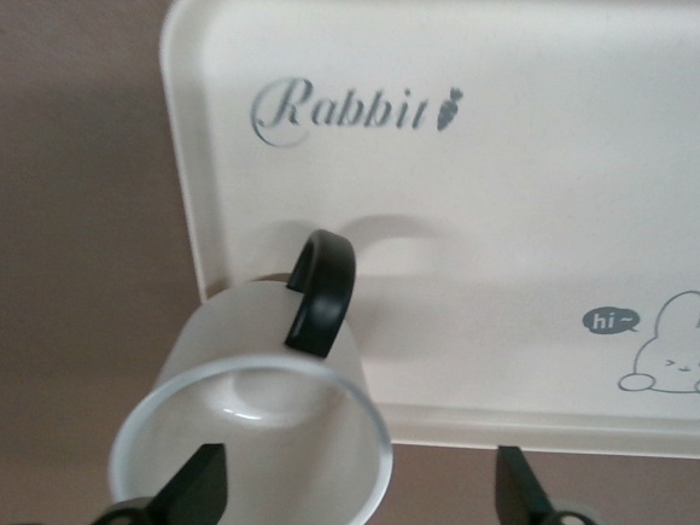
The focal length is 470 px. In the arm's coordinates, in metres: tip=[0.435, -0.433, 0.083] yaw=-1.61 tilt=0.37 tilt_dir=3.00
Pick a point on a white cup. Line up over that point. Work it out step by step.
White cup: pixel (261, 454)
Where the gripper would land: (366, 427)
Offset right in the picture ≈ -0.055 m
Offset up in the picture ≈ -0.038 m
Picture right, in the arm's axes = (cos(yaw), sin(yaw)) = (cos(-1.61), sin(-1.61)) = (-0.039, -0.999)
Picture up, in the arm's axes = (-sin(yaw), cos(yaw)) = (0.999, -0.039)
Move = offset right × picture right + offset up × picture up = -0.055 × (-0.039, -0.999) + (-0.038) × (0.999, -0.039) = (-0.036, 0.056) m
Goal = tip + move = (0.435, -0.433) + (-0.036, 0.056) = (0.399, -0.377) m
Length of the move = √((-0.036)² + 0.056²) = 0.067 m
Lined up to begin with (within 0.02 m)? 0.067 ≥ 0.02, so no
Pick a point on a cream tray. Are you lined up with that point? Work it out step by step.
Cream tray: pixel (543, 182)
Where the gripper would land: (366, 427)
Offset right in the picture ≈ 0.075 m
Offset up in the picture ≈ 0.081 m
Picture right, in the arm's axes = (cos(yaw), sin(yaw)) = (cos(-1.61), sin(-1.61)) = (-0.039, -0.999)
Picture up, in the arm's axes = (-sin(yaw), cos(yaw)) = (0.999, -0.039)
Move = offset right × picture right + offset up × picture up = 0.075 × (-0.039, -0.999) + 0.081 × (0.999, -0.039) = (0.078, -0.078) m
Goal = tip + move = (0.435, -0.433) + (0.078, -0.078) = (0.513, -0.511) m
Length of the move = √(0.078² + (-0.078)²) = 0.110 m
Lined up (within 0.02 m)? 0.110 ≥ 0.02, so no
